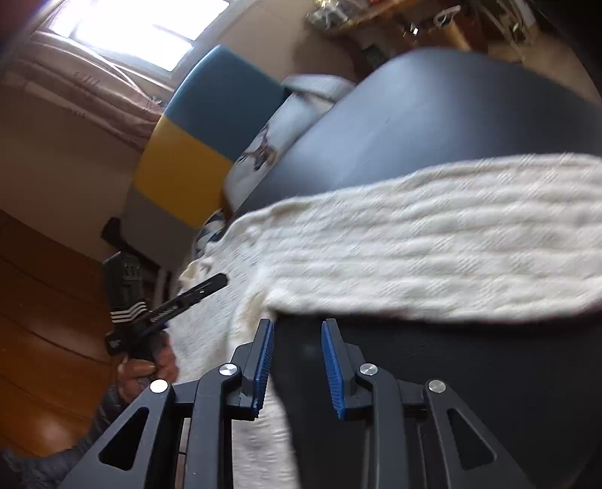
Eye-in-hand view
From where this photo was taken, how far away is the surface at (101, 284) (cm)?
approx. 124.3 centimeters
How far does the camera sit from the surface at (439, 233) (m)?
approx. 0.140 meters
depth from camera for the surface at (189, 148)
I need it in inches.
approx. 31.6 inches
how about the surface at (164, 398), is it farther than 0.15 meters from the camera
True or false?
false
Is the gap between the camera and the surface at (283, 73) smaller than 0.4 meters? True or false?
false
